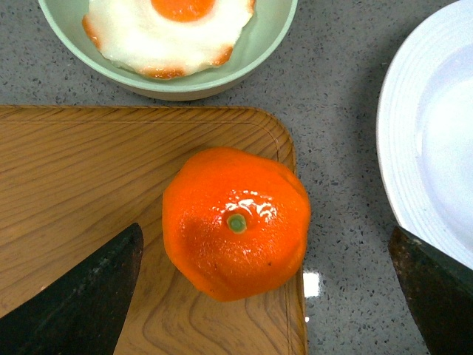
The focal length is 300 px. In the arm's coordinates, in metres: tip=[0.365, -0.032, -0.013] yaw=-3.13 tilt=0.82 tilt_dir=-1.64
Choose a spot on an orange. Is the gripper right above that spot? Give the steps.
Orange: pixel (237, 207)
Spot straight below the gripper: (255, 241)
Offset right in the picture ~ -0.009 m
Offset up in the picture ~ 0.014 m
Picture right, in the arm's axes = (cos(yaw), sin(yaw)) = (cos(-3.13), sin(-3.13)) = (-1.000, -0.012)
Picture up, in the arm's axes = (-sin(yaw), cos(yaw)) = (0.012, -1.000)
Move = offset right * picture right + offset up * picture up = -0.009 * (-1.000, -0.012) + 0.014 * (0.012, -1.000) = (0.009, -0.014) m
Target = tip + move = (0.365, -0.032) + (0.009, -0.014) = (0.374, -0.046) m
Length of the move = sqrt(0.009**2 + (-0.014)**2) = 0.017 m
Lined up (within 0.02 m)? 0.017 < 0.02, so yes
